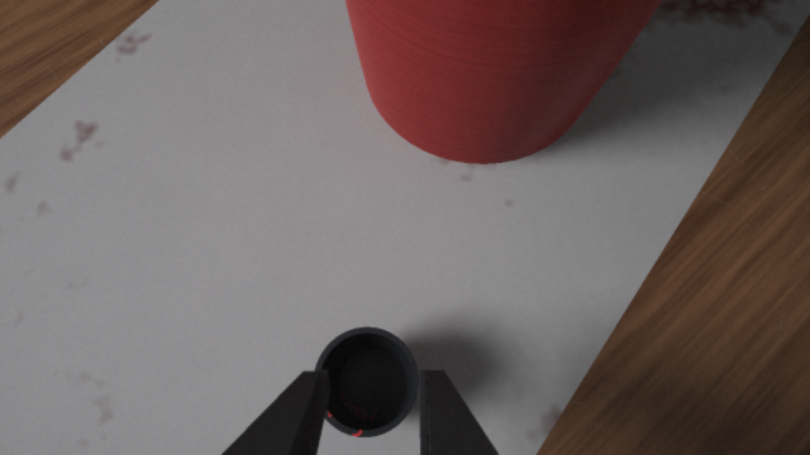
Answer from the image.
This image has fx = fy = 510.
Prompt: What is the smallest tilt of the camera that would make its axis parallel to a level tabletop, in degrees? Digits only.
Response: 71

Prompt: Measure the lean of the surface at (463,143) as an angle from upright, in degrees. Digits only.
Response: 4

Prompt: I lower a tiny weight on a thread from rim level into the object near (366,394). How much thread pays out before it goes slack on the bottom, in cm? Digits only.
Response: 2.9

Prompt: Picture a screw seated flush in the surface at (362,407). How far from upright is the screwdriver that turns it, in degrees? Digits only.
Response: 0

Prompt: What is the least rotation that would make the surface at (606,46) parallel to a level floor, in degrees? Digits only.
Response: 87

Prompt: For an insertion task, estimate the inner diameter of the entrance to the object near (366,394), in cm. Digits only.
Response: 2.8

